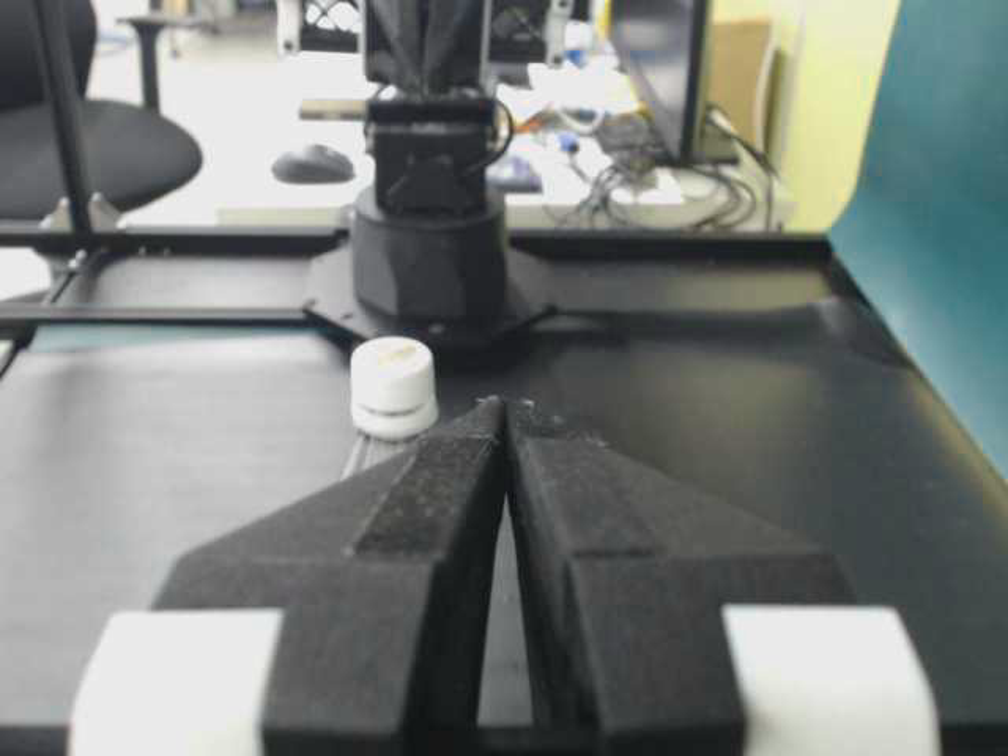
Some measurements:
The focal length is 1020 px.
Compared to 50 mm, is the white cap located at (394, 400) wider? No
